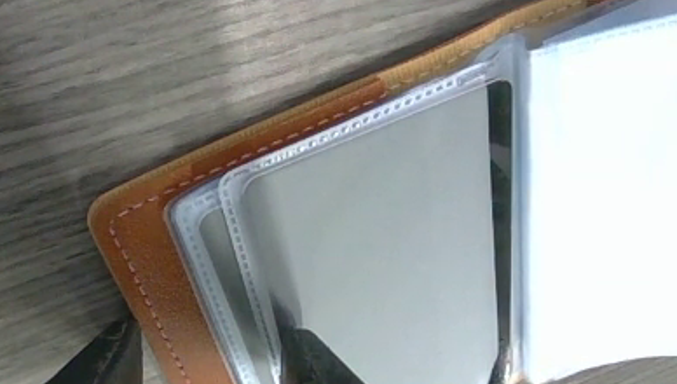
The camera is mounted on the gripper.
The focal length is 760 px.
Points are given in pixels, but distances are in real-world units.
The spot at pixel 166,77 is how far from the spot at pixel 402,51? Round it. 2 inches
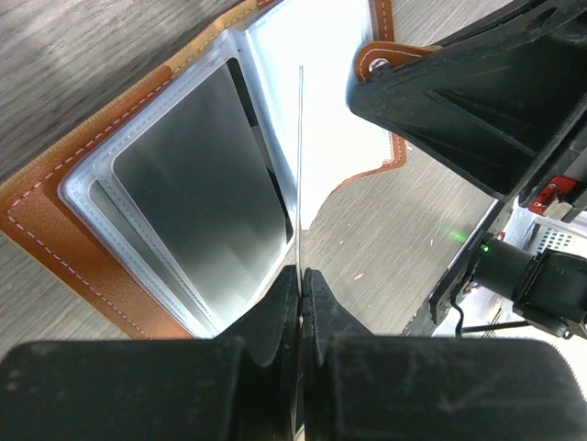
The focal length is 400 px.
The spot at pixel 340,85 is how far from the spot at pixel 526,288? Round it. 15 inches
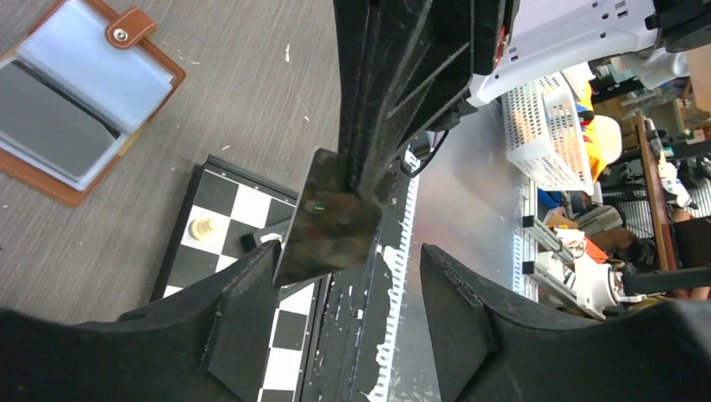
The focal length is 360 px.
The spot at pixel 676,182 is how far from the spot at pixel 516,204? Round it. 101 inches
